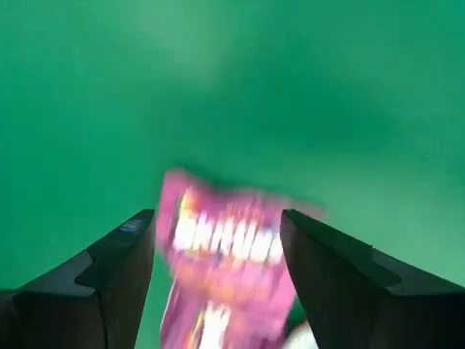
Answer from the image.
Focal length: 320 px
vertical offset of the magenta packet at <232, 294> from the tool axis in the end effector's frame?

Down 2.8 inches

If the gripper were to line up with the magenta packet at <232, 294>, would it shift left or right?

Right

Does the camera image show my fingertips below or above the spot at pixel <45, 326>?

Above

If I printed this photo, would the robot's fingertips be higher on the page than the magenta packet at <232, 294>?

Yes

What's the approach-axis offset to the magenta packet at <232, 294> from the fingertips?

Approximately 1.9 inches

